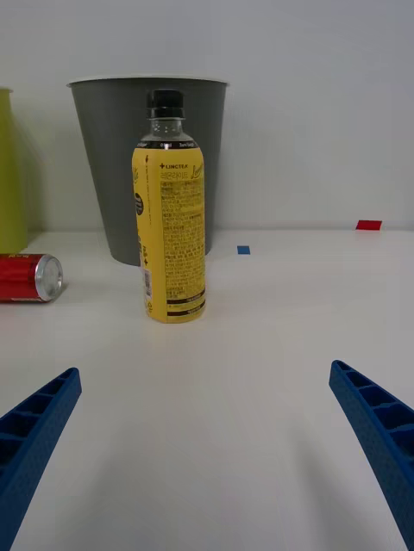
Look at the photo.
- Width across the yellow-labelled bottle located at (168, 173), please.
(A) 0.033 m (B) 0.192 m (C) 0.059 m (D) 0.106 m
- (C) 0.059 m
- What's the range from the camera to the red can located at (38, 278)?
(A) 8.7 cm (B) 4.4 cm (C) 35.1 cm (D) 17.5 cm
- (C) 35.1 cm
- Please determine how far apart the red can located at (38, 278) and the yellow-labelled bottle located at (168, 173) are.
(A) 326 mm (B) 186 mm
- (B) 186 mm
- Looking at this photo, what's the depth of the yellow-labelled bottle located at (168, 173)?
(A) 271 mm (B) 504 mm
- (A) 271 mm
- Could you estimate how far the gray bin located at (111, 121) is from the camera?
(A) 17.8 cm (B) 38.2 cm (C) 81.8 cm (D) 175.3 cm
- (B) 38.2 cm
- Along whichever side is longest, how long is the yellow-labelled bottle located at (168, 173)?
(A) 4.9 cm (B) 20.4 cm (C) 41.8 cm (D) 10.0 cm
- (B) 20.4 cm
